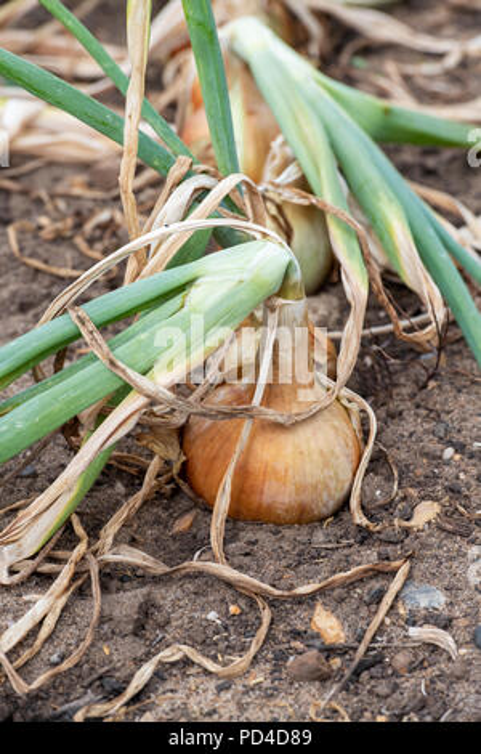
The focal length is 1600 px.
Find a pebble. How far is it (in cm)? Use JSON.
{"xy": [310, 666], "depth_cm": 65.7}
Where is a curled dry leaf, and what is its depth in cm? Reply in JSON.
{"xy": [435, 637], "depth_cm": 67.3}
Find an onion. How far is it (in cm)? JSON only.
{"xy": [274, 453], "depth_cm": 71.6}
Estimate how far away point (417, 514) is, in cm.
73.5
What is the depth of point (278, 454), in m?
0.716
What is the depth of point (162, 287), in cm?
68.4
